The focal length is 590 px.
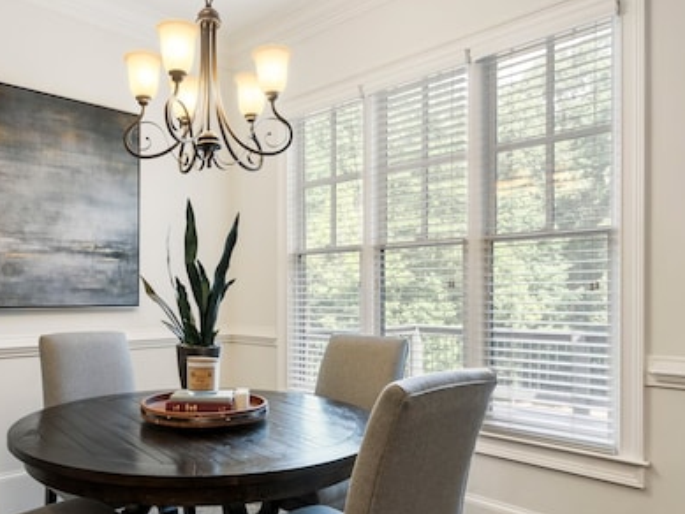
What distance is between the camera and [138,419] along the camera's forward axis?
6.30 ft

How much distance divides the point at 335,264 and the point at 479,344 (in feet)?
3.27

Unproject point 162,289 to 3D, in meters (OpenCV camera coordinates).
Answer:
(-1.12, 0.20, 3.51)

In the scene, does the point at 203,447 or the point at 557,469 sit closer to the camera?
the point at 203,447

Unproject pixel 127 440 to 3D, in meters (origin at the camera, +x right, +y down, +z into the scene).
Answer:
(-0.64, 0.55, 1.65)

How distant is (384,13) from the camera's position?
3216 millimetres

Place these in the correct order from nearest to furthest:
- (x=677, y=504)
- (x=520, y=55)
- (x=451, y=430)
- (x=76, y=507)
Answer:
(x=451, y=430) → (x=76, y=507) → (x=677, y=504) → (x=520, y=55)

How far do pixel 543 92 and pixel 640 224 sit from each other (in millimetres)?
696

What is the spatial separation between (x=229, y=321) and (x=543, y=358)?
6.92 ft

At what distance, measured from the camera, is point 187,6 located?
3452mm

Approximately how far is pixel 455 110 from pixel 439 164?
0.85 ft

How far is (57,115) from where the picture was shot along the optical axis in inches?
118

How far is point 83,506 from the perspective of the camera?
1721mm

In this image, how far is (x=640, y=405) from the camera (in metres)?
2.34

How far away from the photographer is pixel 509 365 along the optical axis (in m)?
2.70

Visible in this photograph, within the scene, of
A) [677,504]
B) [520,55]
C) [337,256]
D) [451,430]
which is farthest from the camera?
[337,256]

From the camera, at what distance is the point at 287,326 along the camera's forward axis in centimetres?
360

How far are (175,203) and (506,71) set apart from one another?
203cm

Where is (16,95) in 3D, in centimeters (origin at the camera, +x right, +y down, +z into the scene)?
(-167, -83, 284)

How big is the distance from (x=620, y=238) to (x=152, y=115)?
8.74ft

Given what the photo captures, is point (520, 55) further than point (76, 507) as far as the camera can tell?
Yes

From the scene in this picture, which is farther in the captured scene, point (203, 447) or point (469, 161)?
point (469, 161)

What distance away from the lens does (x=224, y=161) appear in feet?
13.1
